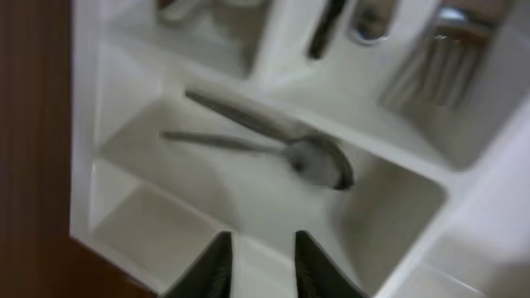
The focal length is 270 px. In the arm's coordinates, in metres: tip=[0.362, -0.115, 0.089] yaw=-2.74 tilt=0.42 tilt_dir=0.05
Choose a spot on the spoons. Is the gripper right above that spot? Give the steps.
Spoons: at (315, 159)
Spot straight below the gripper: (317, 165)
Error right in the image ≈ -0.002 m
Error up in the image ≈ 0.003 m
Image right, in the arm's axes = (cos(yaw), sin(yaw)) = (cos(-2.74), sin(-2.74)) = (-0.920, -0.391)
Image up, in the arm's axes = (-sin(yaw), cos(yaw)) = (0.391, -0.920)
Move = error right × image right + error up × image up = -0.002 × (-0.920, -0.391) + 0.003 × (0.391, -0.920) = (0.003, -0.002) m
Goal = tip + move = (0.362, -0.115) + (0.003, -0.002) = (0.365, -0.117) m
Distance to move = √(0.003² + (-0.002)²) = 0.004 m
Lined up (within 0.02 m)? 0.004 < 0.02, so yes
